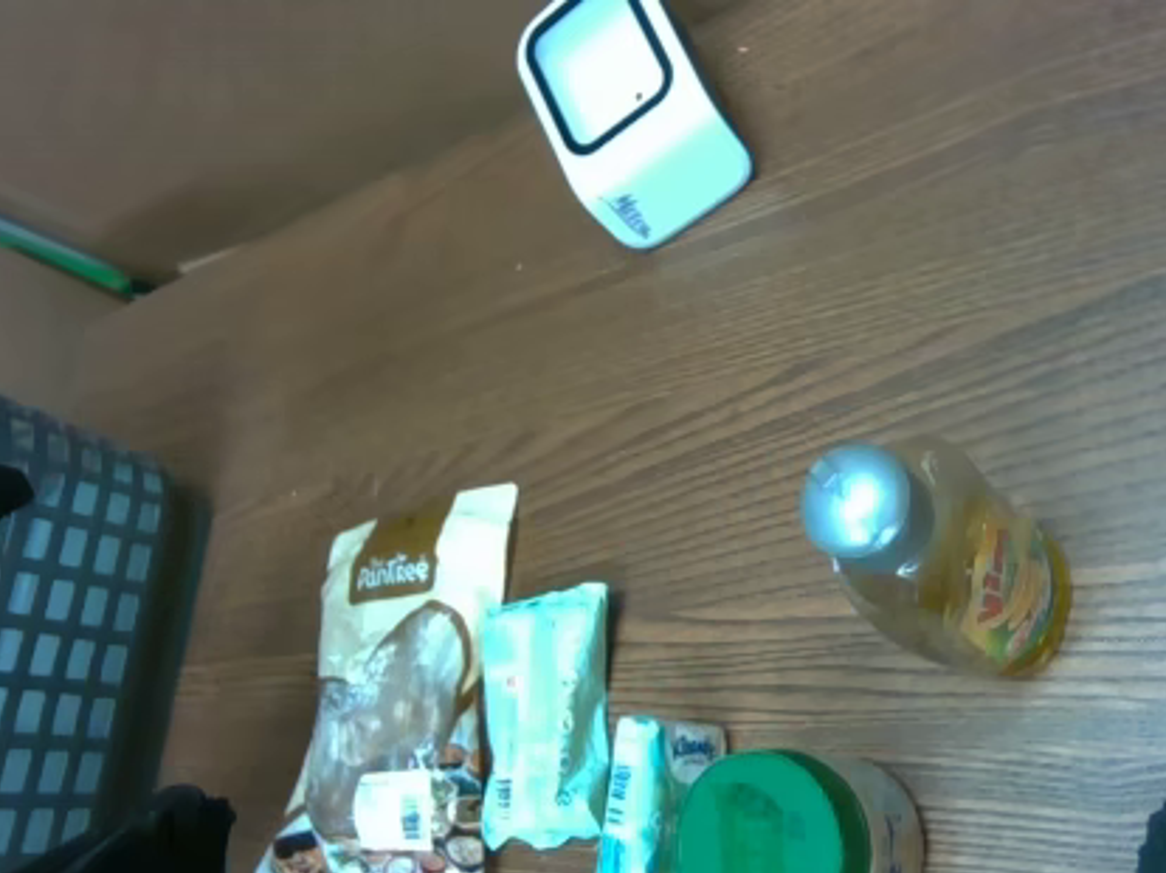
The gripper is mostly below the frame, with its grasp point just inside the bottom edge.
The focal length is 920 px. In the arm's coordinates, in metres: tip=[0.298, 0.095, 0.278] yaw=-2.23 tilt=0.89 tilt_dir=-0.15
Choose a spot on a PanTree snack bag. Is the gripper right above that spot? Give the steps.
PanTree snack bag: at (381, 832)
Where the gripper would land: (1112, 815)
Offset right in the image ≈ -0.355 m
Offset up in the image ≈ -0.014 m
Image right, in the arm's axes = (cos(yaw), sin(yaw)) = (cos(-2.23), sin(-2.23)) = (-0.612, -0.790)
Image up, in the arm's axes = (-sin(yaw), cos(yaw)) = (0.790, -0.612)
Move = offset right × image right + offset up × image up = -0.355 × (-0.612, -0.790) + (-0.014) × (0.790, -0.612) = (0.206, 0.289) m
New position = tip + move = (0.298, 0.095) + (0.206, 0.289) = (0.504, 0.384) m
Distance to move = √(0.206² + 0.289²) = 0.355 m
Lined up (within 0.02 m)? 0.355 ≥ 0.02, so no
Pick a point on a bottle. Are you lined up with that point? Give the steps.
Bottle: at (950, 564)
Where the gripper would land: (1112, 815)
Offset right in the image ≈ -0.018 m
Offset up in the image ≈ 0.067 m
Image right, in the arm's axes = (cos(yaw), sin(yaw)) = (cos(-2.23), sin(-2.23)) = (-0.612, -0.790)
Image up, in the arm's axes = (-sin(yaw), cos(yaw)) = (0.790, -0.612)
Move = offset right × image right + offset up × image up = -0.018 × (-0.612, -0.790) + 0.067 × (0.790, -0.612) = (0.064, -0.027) m
New position = tip + move = (0.298, 0.095) + (0.064, -0.027) = (0.362, 0.068) m
Distance to move = √(0.064² + (-0.027)²) = 0.069 m
Lined up (within 0.02 m)? 0.069 ≥ 0.02, so no
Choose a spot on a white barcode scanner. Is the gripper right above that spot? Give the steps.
White barcode scanner: at (649, 150)
Where the gripper would land: (1112, 815)
Offset right in the image ≈ -0.180 m
Offset up in the image ≈ 0.326 m
Image right, in the arm's axes = (cos(yaw), sin(yaw)) = (cos(-2.23), sin(-2.23)) = (-0.612, -0.790)
Image up, in the arm's axes = (-sin(yaw), cos(yaw)) = (0.790, -0.612)
Move = offset right × image right + offset up × image up = -0.180 × (-0.612, -0.790) + 0.326 × (0.790, -0.612) = (0.368, -0.057) m
New position = tip + move = (0.298, 0.095) + (0.368, -0.057) = (0.666, 0.038) m
Distance to move = √(0.368² + (-0.057)²) = 0.372 m
Lined up (within 0.02 m)? 0.372 ≥ 0.02, so no
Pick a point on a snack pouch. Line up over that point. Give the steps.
Snack pouch: at (542, 632)
Where the gripper would land: (1112, 815)
Offset right in the image ≈ -0.254 m
Offset up in the image ≈ 0.083 m
Image right, in the arm's axes = (cos(yaw), sin(yaw)) = (cos(-2.23), sin(-2.23)) = (-0.612, -0.790)
Image up, in the arm's axes = (-sin(yaw), cos(yaw)) = (0.790, -0.612)
Move = offset right × image right + offset up × image up = -0.254 × (-0.612, -0.790) + 0.083 × (0.790, -0.612) = (0.221, 0.150) m
New position = tip + move = (0.298, 0.095) + (0.221, 0.150) = (0.519, 0.245) m
Distance to move = √(0.221² + 0.150²) = 0.267 m
Lined up already (within 0.02 m)? 0.267 ≥ 0.02, so no
